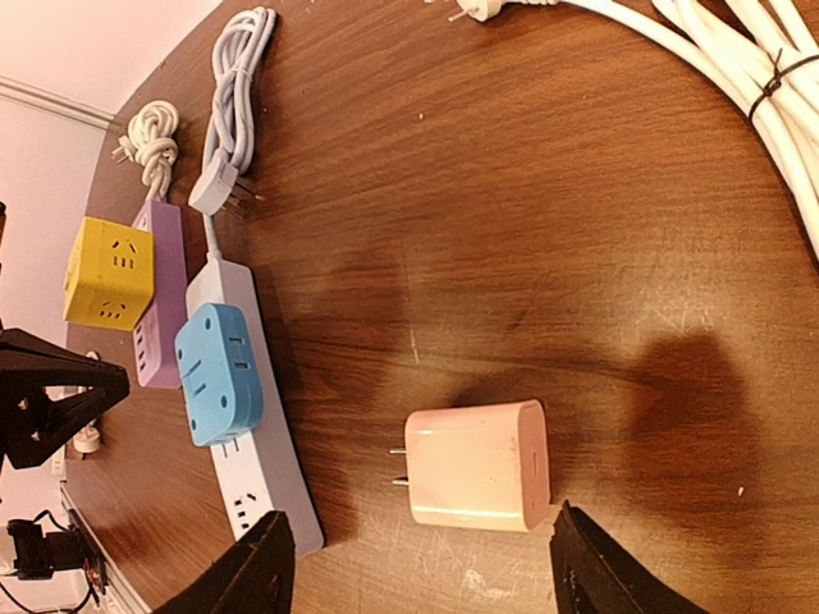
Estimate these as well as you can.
If a second camera were placed far out along the first camera's view direction, facing back at it, which object would it see as more distant, the purple power strip at <160, 218> or the blue plug? -> the blue plug
Rotate this picture by 180°. Which side is the white socket strip at <260, 476> on relative to the yellow cube socket, right or left? -> left
Someone sees this photo reflected in a mirror. Which half, right or left, should they look at to find the blue plug? -> right
If a reach ended at the white socket strip at <260, 476> instead of the yellow cube socket, which way must the arm go to fix it, right or left? -> left
